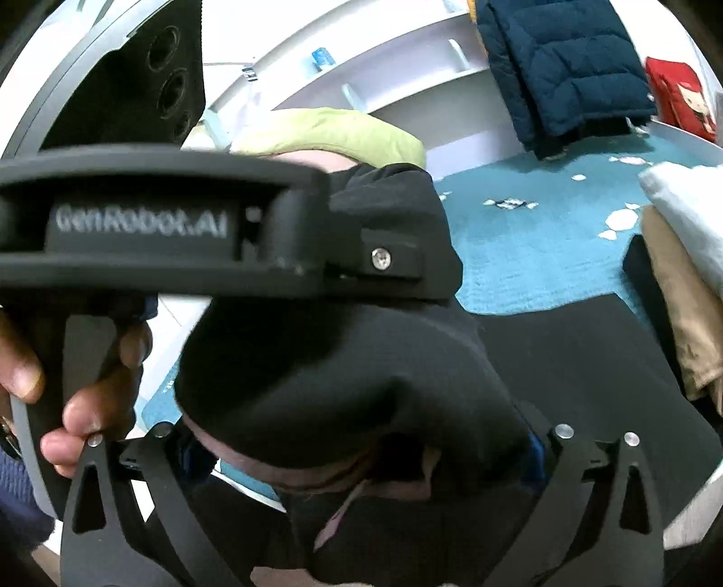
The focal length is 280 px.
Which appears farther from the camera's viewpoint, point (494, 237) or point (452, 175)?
point (452, 175)

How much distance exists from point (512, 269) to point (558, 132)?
20.44 inches

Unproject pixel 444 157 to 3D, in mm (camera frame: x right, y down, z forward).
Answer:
(355, -601, 1065)

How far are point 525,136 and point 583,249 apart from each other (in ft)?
1.568

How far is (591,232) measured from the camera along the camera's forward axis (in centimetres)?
44.2

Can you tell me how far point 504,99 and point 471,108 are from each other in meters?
0.310

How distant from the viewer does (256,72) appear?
3.042ft

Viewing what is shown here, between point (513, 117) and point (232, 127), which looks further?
point (232, 127)

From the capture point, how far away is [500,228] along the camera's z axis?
2.073 ft

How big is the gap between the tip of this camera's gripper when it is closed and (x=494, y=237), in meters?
0.611

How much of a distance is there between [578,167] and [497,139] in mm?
414

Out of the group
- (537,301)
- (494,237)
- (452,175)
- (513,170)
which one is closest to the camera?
(537,301)

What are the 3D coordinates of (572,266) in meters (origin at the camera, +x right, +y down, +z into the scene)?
(0.403, -0.058, 0.423)

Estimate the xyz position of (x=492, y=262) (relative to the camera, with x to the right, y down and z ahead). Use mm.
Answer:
(283, -73, 558)

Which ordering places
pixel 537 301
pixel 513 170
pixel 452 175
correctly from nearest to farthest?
pixel 537 301 → pixel 513 170 → pixel 452 175

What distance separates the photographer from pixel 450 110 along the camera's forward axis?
36.19 inches

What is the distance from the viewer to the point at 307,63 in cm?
83.0

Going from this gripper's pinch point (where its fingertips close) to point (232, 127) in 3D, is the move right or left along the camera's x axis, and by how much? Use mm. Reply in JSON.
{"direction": "left", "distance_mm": 678}

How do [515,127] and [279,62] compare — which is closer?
[515,127]

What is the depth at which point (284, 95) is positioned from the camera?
0.992 meters

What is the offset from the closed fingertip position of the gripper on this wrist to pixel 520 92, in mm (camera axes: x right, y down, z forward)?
(467, -639, 428)

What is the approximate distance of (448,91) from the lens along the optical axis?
2.832 ft

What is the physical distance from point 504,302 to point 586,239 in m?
0.252

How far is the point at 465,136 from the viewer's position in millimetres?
976

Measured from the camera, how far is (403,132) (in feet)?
2.686

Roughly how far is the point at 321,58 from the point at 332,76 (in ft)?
0.326
